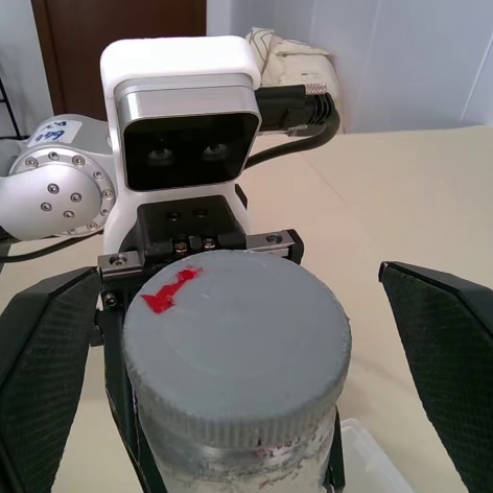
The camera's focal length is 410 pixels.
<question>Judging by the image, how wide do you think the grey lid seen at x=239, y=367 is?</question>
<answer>~4.4 centimetres</answer>
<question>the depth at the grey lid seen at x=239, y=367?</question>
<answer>~7.3 centimetres</answer>
